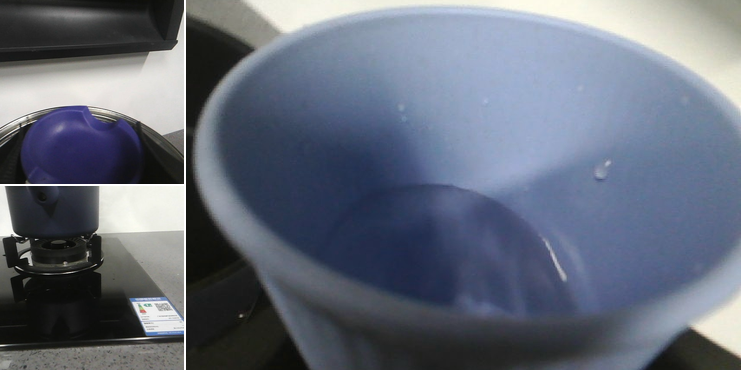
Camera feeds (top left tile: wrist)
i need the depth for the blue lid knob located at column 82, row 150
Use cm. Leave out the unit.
9.1
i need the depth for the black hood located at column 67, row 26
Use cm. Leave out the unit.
33.5
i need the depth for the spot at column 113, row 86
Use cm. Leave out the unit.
48.5
